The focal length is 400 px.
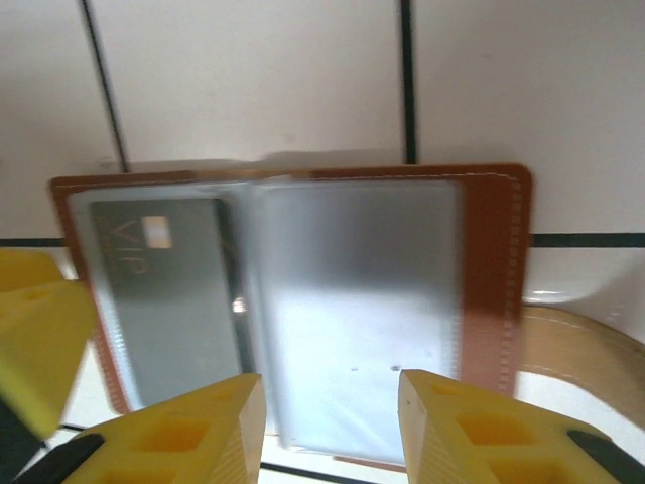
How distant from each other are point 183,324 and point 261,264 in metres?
0.04

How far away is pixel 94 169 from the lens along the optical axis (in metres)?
0.14

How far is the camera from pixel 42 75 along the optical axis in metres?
0.14

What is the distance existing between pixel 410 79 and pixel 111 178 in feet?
0.35

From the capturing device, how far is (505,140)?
10.2cm

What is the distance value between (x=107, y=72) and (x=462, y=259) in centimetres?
12.7

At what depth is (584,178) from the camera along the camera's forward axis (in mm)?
99

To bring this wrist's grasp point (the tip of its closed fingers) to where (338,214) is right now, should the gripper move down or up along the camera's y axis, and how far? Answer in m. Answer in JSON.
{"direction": "up", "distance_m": 0.043}

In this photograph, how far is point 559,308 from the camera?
0.11 meters

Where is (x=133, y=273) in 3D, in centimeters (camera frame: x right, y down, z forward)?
(-6.8, 1.0, 14.2)

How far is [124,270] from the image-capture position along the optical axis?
5.63 inches

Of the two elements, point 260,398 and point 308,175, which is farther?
point 308,175

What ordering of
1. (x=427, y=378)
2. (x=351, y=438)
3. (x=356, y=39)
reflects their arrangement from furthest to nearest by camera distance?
(x=351, y=438), (x=356, y=39), (x=427, y=378)

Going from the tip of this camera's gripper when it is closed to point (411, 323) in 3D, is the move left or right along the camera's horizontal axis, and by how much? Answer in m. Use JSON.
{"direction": "right", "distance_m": 0.024}

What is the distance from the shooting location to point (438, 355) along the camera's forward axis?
0.12m

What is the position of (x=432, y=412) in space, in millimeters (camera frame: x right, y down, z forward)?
(19, 29, 69)

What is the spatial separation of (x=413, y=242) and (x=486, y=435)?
52 mm

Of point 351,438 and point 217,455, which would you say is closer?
point 217,455

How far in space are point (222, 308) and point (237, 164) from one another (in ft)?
0.16

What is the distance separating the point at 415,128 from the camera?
0.11 metres

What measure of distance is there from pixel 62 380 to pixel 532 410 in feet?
0.38

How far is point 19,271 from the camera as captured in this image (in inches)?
4.99

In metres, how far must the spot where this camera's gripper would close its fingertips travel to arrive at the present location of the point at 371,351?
0.03

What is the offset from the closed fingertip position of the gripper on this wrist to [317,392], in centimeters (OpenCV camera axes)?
(-0.3, 1.5, 4.1)

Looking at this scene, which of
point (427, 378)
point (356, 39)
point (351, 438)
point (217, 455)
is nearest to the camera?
point (217, 455)

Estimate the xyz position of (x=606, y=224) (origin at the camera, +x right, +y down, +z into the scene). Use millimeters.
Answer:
(73, -6, 101)

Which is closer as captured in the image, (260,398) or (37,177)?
(260,398)
